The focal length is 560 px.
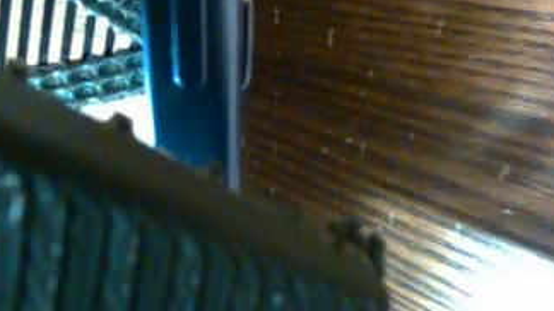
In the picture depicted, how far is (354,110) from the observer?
10.4 centimetres

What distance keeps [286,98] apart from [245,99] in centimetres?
1.3

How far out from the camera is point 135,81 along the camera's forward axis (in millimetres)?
127

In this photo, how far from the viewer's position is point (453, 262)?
104mm

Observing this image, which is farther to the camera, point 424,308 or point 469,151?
point 424,308

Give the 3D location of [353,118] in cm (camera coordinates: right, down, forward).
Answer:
(1.4, -0.7, 10.5)

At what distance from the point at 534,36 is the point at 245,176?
7.5cm

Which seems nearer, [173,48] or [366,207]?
[173,48]

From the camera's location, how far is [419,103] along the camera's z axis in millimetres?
94

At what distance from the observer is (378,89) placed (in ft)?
0.323

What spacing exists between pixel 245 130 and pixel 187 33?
0.185 feet

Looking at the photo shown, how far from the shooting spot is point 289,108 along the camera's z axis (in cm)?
11.5

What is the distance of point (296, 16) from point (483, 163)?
0.041m

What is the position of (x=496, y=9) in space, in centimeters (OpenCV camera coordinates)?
(3.0, -2.1, 7.9)

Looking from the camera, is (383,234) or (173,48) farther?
(383,234)

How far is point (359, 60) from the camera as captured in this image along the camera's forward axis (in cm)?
9.9

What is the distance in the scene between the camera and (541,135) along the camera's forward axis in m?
0.083

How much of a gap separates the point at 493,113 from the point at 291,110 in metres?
0.041

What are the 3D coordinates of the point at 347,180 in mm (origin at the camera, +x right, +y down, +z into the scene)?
(14, 5, 113)

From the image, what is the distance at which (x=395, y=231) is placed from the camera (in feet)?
0.360
